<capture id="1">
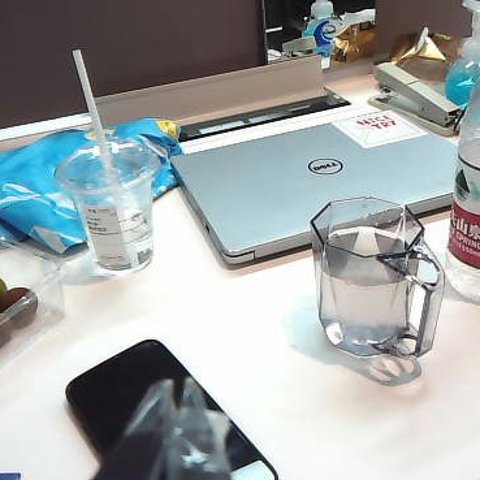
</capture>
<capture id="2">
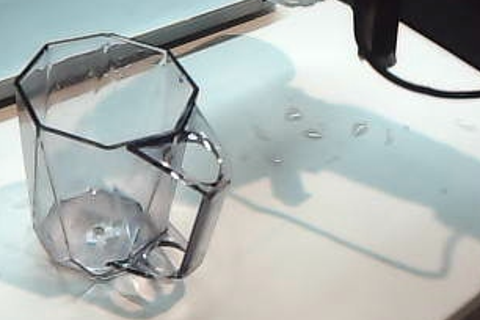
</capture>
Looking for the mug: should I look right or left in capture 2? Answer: Left.
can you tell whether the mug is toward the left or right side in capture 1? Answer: Right.
